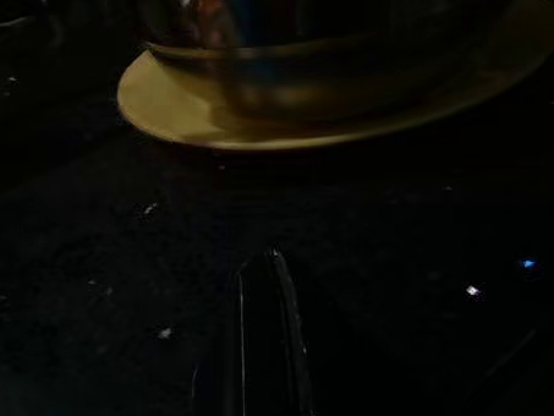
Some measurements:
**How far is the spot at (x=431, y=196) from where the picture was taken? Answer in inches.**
6.9 in.

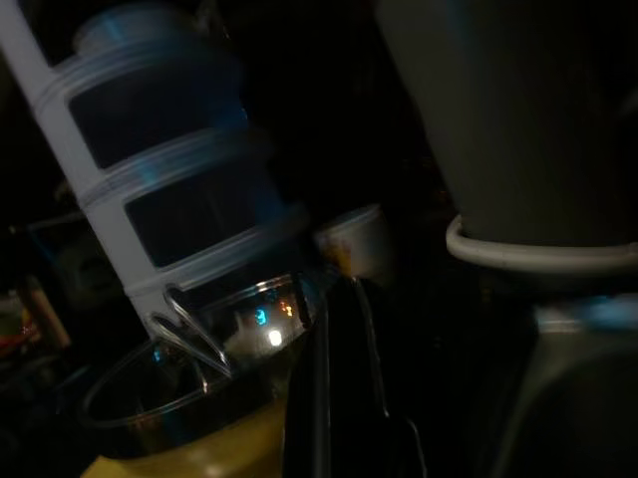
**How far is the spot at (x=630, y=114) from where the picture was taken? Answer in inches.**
10.9 in.

